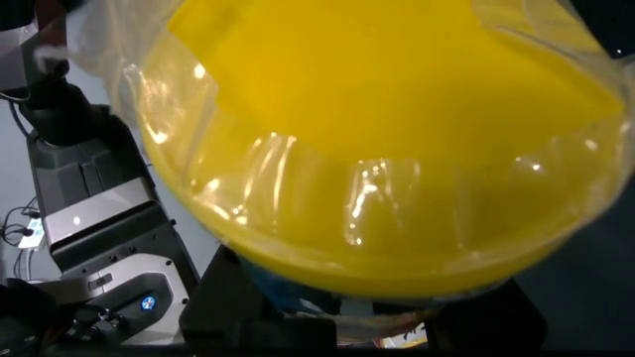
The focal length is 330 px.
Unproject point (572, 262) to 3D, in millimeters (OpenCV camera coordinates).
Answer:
(196, 62, 248)

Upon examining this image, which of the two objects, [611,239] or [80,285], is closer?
[611,239]

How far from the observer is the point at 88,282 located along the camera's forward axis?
0.412 meters

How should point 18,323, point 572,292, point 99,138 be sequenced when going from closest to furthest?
1. point 572,292
2. point 18,323
3. point 99,138

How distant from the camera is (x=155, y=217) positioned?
472mm

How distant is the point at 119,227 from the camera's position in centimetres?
45.3

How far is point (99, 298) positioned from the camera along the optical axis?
0.401 metres

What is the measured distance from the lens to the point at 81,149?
1.674 ft

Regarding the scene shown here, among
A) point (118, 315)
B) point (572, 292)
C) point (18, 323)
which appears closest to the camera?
point (572, 292)

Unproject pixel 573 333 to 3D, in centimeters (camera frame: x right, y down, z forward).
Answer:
(17.4, 10.3, 22.0)

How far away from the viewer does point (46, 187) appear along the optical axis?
0.479 meters

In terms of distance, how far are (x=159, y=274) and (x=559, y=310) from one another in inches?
16.72

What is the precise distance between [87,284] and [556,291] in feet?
1.632

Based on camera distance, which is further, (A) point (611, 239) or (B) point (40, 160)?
(B) point (40, 160)

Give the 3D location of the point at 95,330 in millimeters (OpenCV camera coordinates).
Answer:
(-265, 180, 392)

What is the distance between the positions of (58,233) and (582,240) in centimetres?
58.8

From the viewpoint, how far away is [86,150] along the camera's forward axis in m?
0.510

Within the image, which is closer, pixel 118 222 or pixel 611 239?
pixel 611 239

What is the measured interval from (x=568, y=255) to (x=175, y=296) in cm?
41.3

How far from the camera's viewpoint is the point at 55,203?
0.465 metres

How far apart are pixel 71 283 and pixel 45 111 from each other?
0.812 ft

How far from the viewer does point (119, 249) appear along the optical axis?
0.450 m
